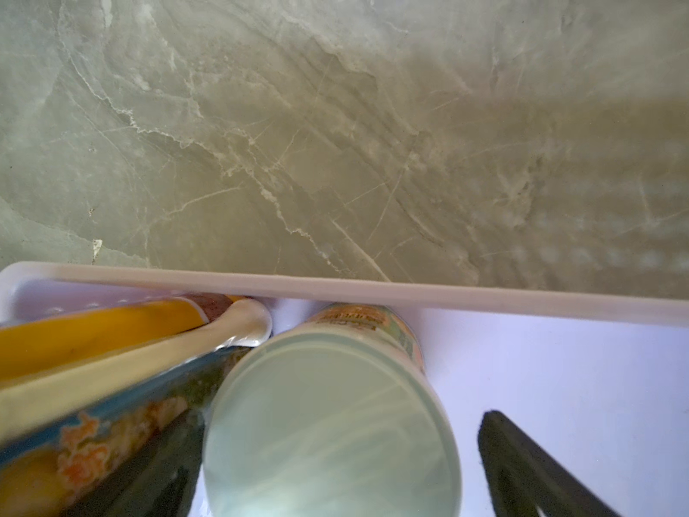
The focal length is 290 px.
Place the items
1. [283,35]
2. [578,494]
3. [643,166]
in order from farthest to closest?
[283,35], [643,166], [578,494]

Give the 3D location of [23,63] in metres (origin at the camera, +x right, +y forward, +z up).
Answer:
(-0.231, 0.201, 0.130)

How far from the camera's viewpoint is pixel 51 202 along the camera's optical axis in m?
0.197

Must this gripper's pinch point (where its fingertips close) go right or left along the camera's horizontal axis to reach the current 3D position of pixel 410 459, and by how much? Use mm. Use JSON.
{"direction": "right", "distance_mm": 20}

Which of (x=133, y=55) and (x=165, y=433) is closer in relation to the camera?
(x=165, y=433)

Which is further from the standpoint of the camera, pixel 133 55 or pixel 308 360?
pixel 133 55

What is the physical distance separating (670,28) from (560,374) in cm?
16.9

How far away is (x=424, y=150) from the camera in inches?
6.43

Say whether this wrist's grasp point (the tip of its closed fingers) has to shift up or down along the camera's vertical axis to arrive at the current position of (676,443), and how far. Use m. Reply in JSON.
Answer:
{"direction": "down", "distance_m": 0.032}

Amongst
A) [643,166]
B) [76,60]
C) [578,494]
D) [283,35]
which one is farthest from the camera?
[76,60]

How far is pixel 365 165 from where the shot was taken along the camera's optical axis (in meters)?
0.167

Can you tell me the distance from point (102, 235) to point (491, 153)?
24.8 centimetres

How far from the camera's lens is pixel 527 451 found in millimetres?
75

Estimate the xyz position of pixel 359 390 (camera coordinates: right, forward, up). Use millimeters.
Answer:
(4, 79, -33)

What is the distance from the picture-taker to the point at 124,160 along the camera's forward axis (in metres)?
0.189

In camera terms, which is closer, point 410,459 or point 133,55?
point 410,459

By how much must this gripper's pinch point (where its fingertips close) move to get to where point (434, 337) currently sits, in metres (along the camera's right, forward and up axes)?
(0.051, 0.064, 0.011)

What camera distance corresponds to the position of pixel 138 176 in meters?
0.188

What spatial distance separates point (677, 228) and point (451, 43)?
14.3 centimetres

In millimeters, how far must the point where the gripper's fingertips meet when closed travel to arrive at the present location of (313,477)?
17

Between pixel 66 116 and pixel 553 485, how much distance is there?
306 mm

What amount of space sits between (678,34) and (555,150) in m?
0.075

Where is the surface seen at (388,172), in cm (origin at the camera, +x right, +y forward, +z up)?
(2.5, 16.6, 4.5)

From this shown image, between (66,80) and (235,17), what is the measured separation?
0.129 metres

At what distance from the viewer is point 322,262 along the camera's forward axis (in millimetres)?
170

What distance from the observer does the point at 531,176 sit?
0.156 meters

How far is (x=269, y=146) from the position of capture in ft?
0.575
